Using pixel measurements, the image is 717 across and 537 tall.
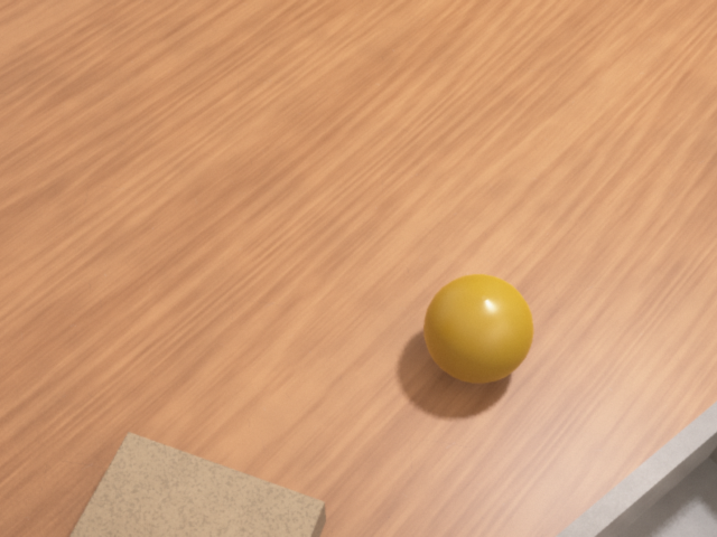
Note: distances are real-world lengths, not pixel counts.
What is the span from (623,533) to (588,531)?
85mm

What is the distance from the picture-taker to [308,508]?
0.480 m

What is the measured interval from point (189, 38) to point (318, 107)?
0.138m

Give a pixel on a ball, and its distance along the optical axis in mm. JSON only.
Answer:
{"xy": [478, 328], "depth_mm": 511}

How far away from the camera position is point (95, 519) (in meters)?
0.476

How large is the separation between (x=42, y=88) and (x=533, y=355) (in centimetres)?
44.2

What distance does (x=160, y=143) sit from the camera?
2.230 feet

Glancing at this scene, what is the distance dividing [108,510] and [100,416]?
0.081 metres

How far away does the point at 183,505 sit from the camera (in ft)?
1.579

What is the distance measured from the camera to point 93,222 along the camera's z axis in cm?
63.5

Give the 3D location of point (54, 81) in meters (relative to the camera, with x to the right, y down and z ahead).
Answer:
(-0.246, -0.152, 0.720)

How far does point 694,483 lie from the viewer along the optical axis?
51.9cm

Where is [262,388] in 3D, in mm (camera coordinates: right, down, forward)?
(-60, 75, 557)

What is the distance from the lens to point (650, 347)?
57.6 centimetres

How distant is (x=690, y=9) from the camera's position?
30.50 inches
